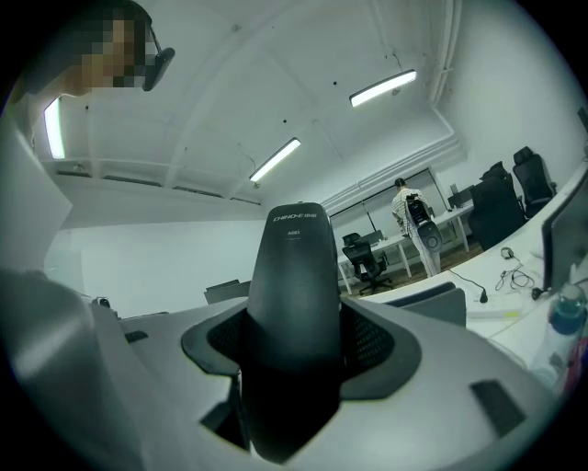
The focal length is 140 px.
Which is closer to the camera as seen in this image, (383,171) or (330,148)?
(383,171)

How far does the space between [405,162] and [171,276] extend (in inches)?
194.12

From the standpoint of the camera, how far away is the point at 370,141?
2752mm

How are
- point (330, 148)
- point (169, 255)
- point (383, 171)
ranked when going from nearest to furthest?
1. point (169, 255)
2. point (383, 171)
3. point (330, 148)

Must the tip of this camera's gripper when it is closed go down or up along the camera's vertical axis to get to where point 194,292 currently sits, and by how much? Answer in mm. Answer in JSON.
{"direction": "down", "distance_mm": 1040}

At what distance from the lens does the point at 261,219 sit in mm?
4366

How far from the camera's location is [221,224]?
3.15 m

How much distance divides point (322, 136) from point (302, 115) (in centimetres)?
81.7

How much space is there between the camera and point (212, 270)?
248.4 cm

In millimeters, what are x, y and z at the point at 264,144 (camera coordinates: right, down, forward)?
(-703, -1851, 2620)

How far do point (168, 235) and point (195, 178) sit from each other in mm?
1456

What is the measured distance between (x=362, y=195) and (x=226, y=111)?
10.899ft

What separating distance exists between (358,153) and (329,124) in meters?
1.00

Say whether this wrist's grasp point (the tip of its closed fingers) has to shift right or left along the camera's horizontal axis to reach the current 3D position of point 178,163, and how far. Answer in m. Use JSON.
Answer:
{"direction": "left", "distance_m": 2.223}

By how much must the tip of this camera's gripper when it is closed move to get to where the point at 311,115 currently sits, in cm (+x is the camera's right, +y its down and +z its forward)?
(28.2, -221.7, 200.9)

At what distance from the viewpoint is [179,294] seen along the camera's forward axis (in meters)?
1.79

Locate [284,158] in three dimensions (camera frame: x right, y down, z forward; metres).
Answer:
(-0.321, -1.839, 3.230)

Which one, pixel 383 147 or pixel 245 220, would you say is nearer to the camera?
pixel 383 147

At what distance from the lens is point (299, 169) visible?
152.57 inches

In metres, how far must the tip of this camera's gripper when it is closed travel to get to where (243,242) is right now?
3.58

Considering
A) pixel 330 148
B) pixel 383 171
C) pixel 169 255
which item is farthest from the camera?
pixel 330 148

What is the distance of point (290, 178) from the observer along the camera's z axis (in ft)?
13.39

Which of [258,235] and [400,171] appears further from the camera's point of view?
[258,235]

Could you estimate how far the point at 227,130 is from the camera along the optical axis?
1.97m

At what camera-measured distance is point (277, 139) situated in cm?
260.2

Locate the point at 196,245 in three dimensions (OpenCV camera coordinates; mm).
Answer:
(-2051, 273, 2434)

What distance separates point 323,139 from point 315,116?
86.5 centimetres
